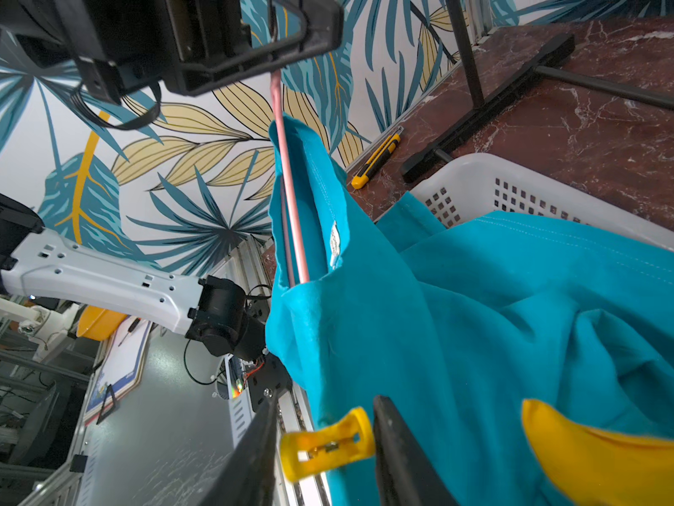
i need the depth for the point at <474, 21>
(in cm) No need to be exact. The depth is 66 cm.
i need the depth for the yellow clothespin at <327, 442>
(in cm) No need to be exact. The depth is 9 cm.
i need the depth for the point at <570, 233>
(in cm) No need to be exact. The depth is 24 cm.
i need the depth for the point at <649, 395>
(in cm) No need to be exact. The depth is 18 cm.
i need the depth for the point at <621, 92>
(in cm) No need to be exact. The depth is 39 cm.
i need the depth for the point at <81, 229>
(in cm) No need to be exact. The depth is 56 cm.
